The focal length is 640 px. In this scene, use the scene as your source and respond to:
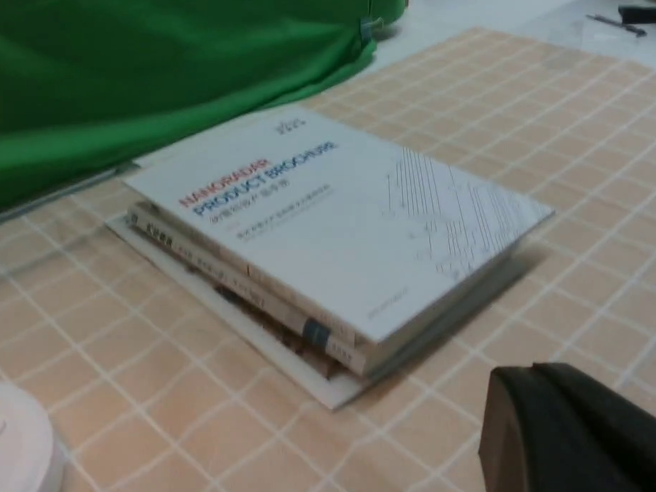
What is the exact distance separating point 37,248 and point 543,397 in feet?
1.618

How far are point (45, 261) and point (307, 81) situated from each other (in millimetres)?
379

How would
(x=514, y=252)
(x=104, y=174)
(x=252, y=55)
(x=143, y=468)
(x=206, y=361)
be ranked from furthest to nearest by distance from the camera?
(x=252, y=55) > (x=104, y=174) > (x=514, y=252) > (x=206, y=361) > (x=143, y=468)

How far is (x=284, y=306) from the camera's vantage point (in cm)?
42.2

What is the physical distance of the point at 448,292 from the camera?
0.409 meters

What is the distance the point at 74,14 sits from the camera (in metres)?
0.544

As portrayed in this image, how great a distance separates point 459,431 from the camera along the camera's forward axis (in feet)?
1.230

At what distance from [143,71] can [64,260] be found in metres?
0.217

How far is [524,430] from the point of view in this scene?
0.096 meters

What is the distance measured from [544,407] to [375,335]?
0.277 metres

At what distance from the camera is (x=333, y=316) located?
0.392 meters

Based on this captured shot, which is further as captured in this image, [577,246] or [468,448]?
[577,246]

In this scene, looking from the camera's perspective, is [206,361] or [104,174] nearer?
[206,361]

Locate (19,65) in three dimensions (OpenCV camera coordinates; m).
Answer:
(-0.259, -0.152, 0.530)

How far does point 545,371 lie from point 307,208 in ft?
1.227

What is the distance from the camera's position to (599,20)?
906mm

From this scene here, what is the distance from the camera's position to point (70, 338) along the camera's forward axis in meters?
0.433

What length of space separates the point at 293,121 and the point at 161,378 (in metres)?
0.283

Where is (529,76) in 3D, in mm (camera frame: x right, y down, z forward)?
(234, -198, 769)

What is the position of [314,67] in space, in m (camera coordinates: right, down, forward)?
(-0.016, -0.210, 0.755)

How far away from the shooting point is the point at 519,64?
0.796m

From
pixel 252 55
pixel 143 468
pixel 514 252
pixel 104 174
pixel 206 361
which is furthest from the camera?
pixel 252 55

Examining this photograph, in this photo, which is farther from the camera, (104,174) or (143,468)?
(104,174)
